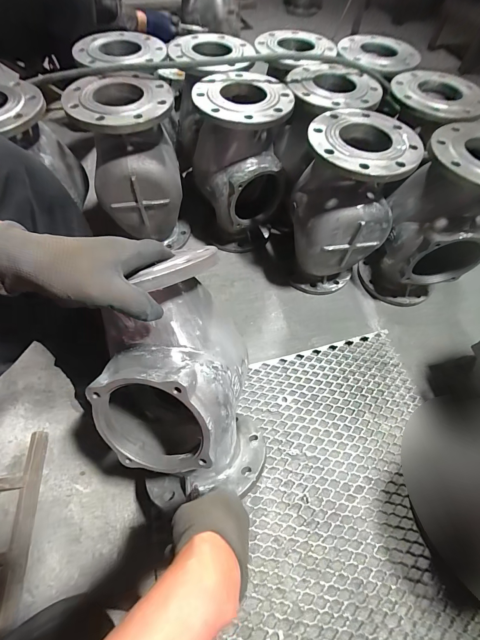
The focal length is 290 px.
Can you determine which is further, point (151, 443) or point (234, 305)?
point (234, 305)

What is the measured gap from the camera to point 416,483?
598 millimetres

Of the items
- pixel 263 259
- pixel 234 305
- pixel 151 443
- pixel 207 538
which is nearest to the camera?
pixel 207 538

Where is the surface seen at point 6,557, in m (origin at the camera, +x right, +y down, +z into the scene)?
(-0.395, 0.401, 0.487)

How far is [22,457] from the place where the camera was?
0.58 meters

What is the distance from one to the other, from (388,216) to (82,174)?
0.75 m

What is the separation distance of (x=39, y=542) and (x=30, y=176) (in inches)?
23.90

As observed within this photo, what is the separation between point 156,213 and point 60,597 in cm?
77.0

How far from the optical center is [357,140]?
0.59 meters

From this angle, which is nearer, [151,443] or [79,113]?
[151,443]

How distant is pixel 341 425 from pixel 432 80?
81.4 cm

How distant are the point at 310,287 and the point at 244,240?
0.838 ft

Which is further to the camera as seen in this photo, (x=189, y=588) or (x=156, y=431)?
(x=156, y=431)

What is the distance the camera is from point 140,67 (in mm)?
617

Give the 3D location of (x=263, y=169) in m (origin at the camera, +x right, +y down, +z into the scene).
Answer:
(0.055, -0.351, 0.672)

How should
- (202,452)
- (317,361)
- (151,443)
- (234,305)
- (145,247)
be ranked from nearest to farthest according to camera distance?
(145,247) < (202,452) < (151,443) < (317,361) < (234,305)

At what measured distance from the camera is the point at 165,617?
0.21 metres

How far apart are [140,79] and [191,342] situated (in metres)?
0.60

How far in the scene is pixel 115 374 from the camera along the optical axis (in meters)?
0.37

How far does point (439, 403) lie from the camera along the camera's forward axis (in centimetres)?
62.6

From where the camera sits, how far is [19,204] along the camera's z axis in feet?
1.04

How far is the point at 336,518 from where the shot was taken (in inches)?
21.72

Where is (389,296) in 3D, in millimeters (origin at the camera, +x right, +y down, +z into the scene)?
(413, -66, 797)
